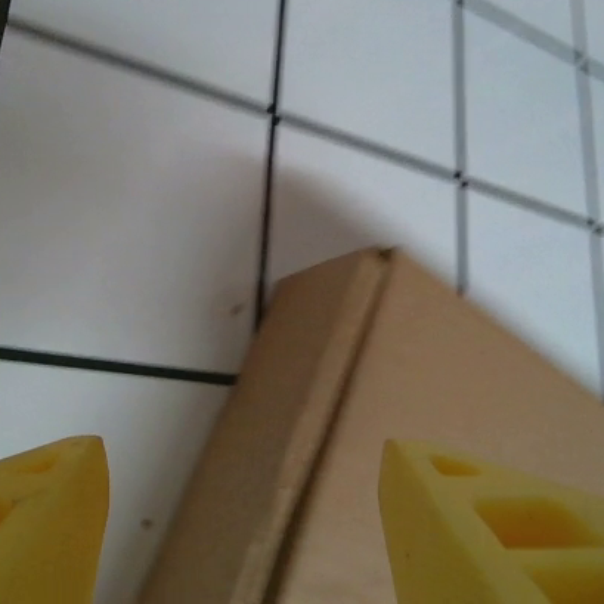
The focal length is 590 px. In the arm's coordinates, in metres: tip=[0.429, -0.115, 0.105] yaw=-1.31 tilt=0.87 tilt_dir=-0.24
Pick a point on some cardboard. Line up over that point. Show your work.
Cardboard: pixel (371, 353)
Going straight down, the gripper lands at: (90, 443)
Offset right in the picture: about 0.059 m
Offset up in the picture: about 0.024 m
Picture right, in the arm's axes = (cos(yaw), sin(yaw)) = (cos(-1.31), sin(-1.31)) = (0.258, -0.966)
Picture up, in the arm's axes = (-sin(yaw), cos(yaw)) = (0.966, 0.258)
Move = offset right * picture right + offset up * picture up = 0.059 * (0.258, -0.966) + 0.024 * (0.966, 0.258) = (0.038, -0.051) m
Goal = tip + move = (0.429, -0.115) + (0.038, -0.051) = (0.467, -0.166) m
Length of the move = sqrt(0.038^2 + (-0.051)^2) = 0.064 m
Lined up to begin with (within 0.02 m)? 0.064 >= 0.02, so no
